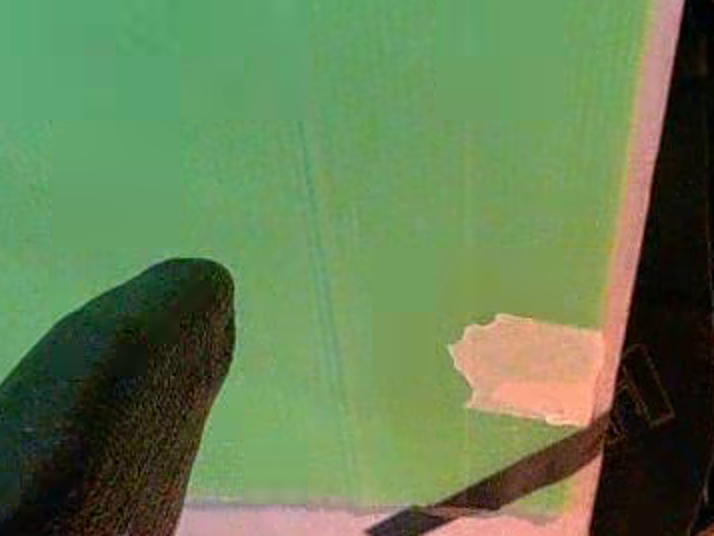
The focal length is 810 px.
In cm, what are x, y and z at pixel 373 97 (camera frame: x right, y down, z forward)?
(0.4, -4.2, 19.6)

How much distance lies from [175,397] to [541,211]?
148mm

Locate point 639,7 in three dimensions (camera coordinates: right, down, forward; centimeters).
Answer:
(6.3, -5.8, 17.2)

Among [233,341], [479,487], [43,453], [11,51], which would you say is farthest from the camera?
[479,487]

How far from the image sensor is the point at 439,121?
0.198m

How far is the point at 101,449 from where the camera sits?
6.9cm

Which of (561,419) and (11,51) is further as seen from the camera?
(561,419)

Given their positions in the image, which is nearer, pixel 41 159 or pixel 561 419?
pixel 41 159

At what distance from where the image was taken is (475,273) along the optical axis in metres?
0.231

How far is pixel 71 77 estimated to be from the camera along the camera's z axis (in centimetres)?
20.2

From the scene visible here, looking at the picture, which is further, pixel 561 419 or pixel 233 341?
pixel 561 419

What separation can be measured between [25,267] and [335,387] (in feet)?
0.335

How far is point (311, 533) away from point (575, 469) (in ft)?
0.373

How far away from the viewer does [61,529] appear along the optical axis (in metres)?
0.065

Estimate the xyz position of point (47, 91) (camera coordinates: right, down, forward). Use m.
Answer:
(-0.077, -0.044, 0.206)

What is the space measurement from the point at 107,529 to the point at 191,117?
150 millimetres

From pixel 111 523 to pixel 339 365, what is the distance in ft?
0.639

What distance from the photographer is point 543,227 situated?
0.710ft

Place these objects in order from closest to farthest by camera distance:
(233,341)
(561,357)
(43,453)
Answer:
(43,453) → (233,341) → (561,357)

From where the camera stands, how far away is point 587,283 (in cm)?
22.9

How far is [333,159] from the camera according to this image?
0.210 metres

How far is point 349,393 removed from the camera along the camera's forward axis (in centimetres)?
27.5

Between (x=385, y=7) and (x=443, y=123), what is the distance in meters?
0.034
